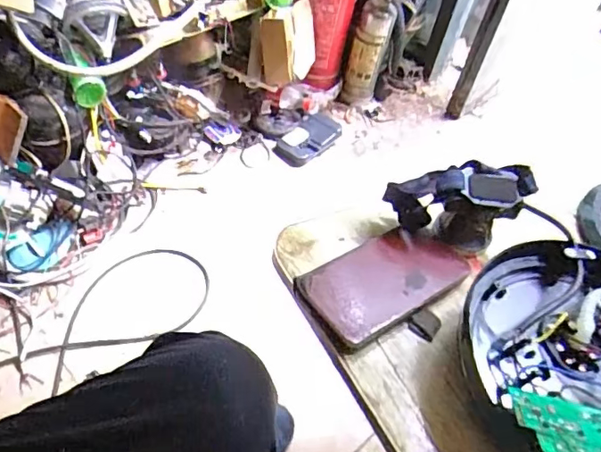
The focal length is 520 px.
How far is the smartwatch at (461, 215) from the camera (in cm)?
51.7
